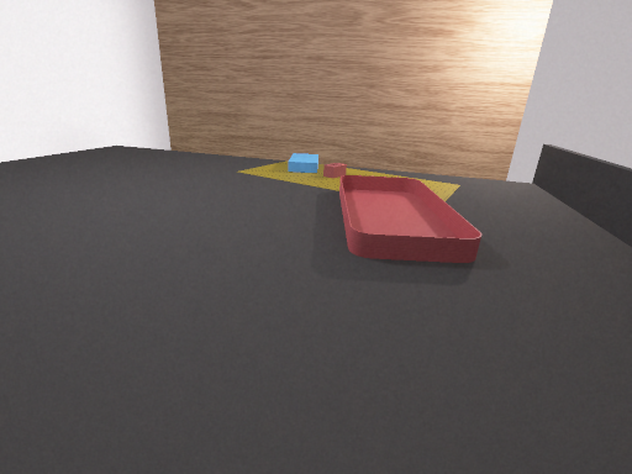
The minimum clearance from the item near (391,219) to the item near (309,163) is 0.195 metres.
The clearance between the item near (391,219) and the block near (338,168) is 0.125 metres.
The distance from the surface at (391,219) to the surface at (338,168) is 0.362 metres.
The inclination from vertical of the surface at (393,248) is 0°.
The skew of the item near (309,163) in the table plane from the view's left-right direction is 88°.
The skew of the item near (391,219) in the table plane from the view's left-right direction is 89°.
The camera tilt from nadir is 68°.
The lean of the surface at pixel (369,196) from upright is 90°.
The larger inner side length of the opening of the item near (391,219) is 0.381 metres.
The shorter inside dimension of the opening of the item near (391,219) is 0.184 metres.
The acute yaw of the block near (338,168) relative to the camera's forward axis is 37°.
